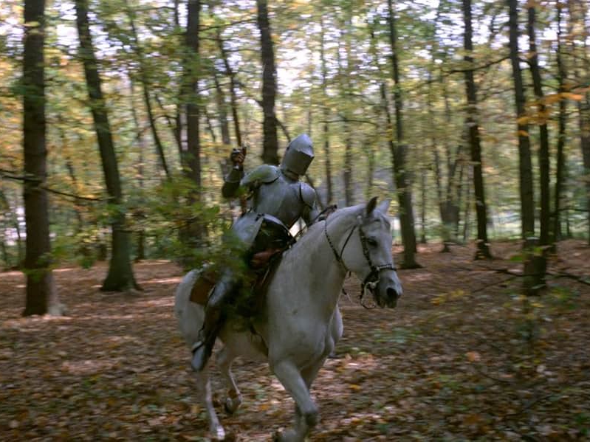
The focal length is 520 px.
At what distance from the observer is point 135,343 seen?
31.1ft

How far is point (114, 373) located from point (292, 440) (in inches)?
161

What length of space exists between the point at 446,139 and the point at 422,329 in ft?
30.9

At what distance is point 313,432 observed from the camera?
5.60m

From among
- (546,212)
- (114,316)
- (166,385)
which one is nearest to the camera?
(166,385)

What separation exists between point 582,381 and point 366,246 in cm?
391

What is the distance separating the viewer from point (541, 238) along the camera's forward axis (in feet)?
27.2

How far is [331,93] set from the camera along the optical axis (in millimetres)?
17895

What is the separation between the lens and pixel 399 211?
14.7m

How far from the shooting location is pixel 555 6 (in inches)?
275

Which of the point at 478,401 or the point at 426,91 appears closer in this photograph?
the point at 478,401

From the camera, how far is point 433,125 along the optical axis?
16.5 m

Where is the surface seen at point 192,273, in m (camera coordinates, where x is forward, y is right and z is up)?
(6.04, -1.19, -0.61)

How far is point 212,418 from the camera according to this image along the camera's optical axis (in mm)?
5637

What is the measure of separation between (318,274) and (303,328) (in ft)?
1.67

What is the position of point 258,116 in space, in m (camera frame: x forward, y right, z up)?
(28.62, -2.03, 5.76)

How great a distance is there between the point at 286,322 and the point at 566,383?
12.3ft

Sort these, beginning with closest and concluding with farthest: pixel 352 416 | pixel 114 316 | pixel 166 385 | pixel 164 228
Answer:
1. pixel 164 228
2. pixel 352 416
3. pixel 166 385
4. pixel 114 316

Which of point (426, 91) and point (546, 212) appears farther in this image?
point (426, 91)

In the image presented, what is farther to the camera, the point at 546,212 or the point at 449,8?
the point at 449,8

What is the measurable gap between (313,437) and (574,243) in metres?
21.4

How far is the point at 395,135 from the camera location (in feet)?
51.5

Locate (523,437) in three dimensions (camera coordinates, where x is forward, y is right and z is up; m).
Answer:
(4.86, 2.12, -2.02)
